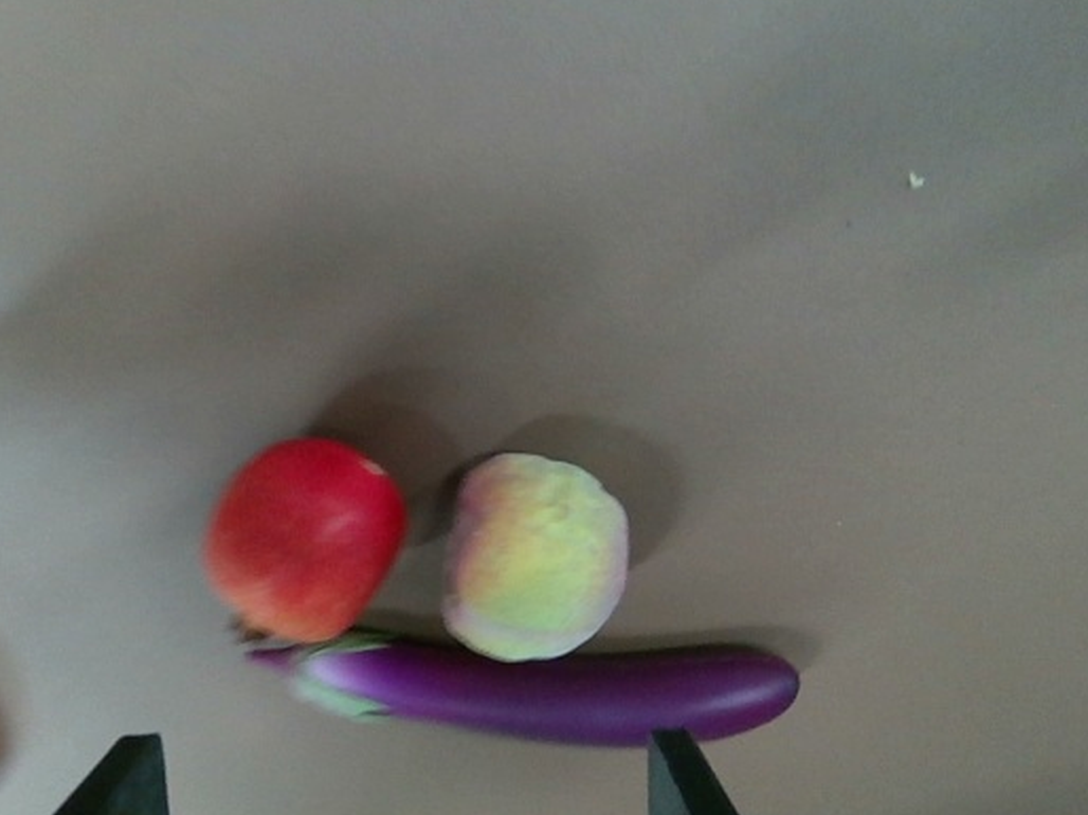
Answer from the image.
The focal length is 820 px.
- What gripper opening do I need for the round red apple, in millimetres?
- About 66 mm.
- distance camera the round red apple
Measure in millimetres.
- About 292 mm.
